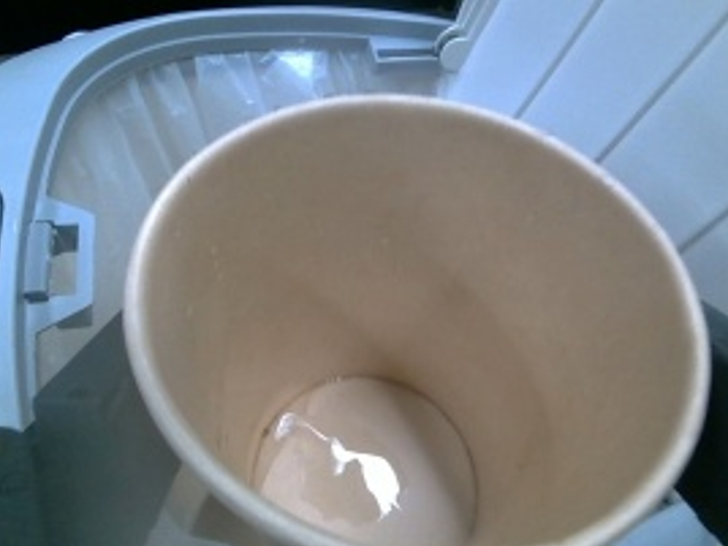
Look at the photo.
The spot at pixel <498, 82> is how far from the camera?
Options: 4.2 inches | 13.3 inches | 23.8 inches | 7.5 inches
7.5 inches
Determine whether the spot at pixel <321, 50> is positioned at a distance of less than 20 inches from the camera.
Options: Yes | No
Yes
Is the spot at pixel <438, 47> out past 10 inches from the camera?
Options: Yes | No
No
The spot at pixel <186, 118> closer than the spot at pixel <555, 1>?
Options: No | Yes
No
